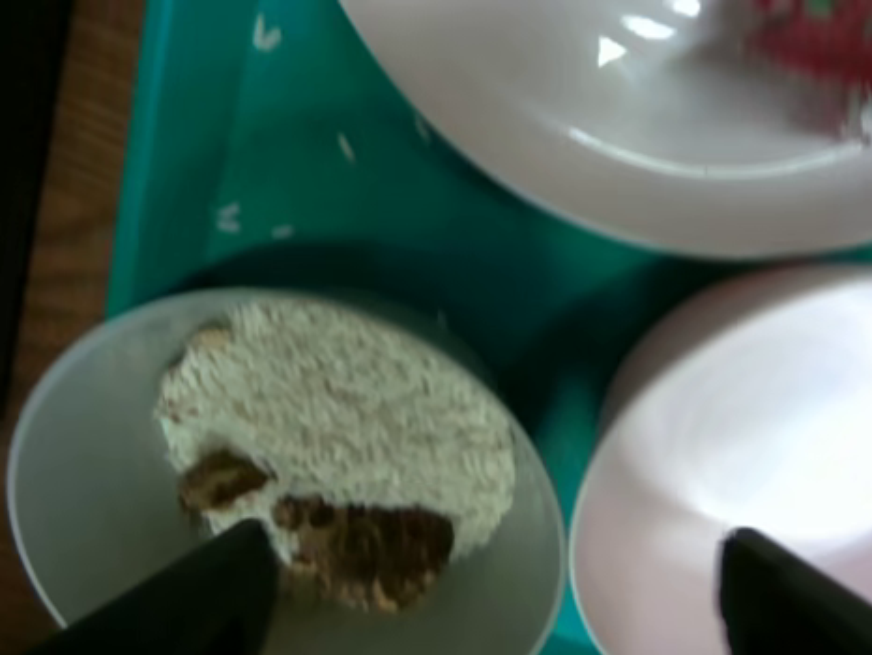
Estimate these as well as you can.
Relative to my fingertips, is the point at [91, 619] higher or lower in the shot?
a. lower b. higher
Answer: a
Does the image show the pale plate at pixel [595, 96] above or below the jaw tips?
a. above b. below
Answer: a
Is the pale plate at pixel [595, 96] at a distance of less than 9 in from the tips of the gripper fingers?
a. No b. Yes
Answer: b
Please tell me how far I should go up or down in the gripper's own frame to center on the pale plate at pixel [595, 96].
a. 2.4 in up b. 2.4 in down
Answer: a
